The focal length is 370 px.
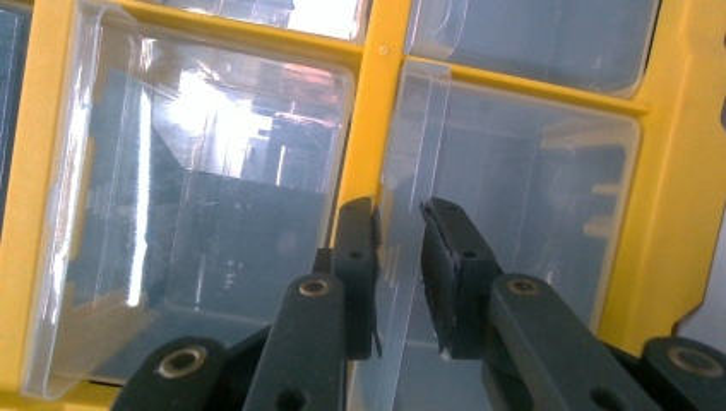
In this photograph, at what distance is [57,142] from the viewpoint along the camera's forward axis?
3.52 inches

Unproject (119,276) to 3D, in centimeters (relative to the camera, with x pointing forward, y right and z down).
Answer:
(12.5, -8.3, 2.4)

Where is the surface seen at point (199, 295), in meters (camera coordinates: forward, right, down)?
(0.150, -0.066, 0.037)

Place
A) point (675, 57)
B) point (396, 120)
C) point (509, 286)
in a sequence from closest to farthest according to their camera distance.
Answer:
point (509, 286)
point (396, 120)
point (675, 57)

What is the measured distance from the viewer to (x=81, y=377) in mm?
102

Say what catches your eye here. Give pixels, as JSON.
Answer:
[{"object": "clear plastic drawer lip", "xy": [394, 257]}]

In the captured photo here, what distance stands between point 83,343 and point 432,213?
0.343 feet

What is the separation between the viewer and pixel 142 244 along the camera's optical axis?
0.14 meters

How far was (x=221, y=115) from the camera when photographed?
13.8cm

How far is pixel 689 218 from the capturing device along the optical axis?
0.11 meters

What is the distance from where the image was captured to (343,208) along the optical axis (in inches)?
3.70

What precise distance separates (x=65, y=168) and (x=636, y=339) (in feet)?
0.50

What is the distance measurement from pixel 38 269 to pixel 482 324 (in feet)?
0.35

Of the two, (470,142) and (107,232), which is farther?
(470,142)

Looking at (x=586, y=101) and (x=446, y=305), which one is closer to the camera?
(x=446, y=305)

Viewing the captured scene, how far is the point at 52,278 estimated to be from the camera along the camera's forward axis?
0.09 m

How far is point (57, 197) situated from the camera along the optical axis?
0.09 m

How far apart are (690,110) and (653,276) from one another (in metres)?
0.05
